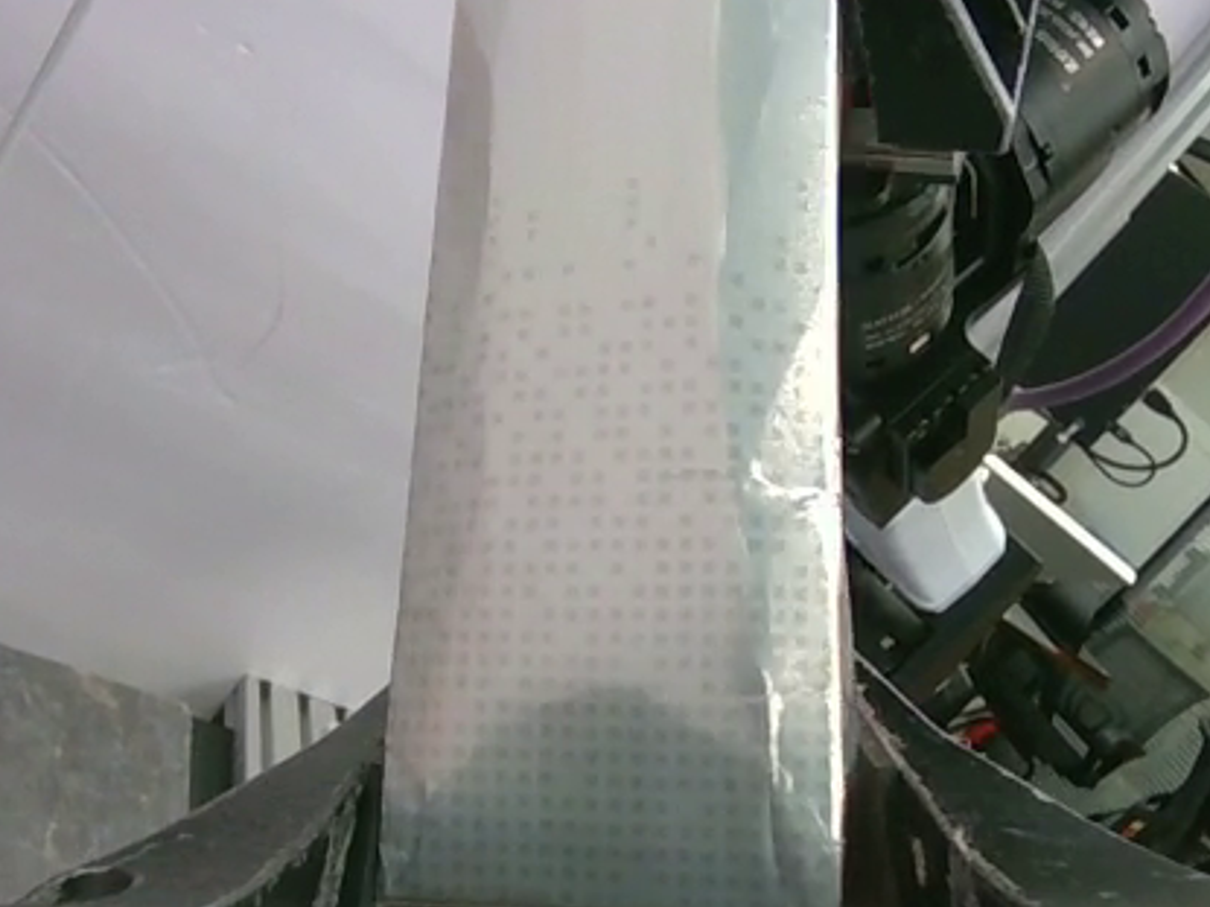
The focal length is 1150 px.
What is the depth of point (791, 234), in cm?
10.4
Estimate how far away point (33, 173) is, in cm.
58.0
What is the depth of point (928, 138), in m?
0.189
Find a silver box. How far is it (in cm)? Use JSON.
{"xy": [616, 742], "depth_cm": 9.4}
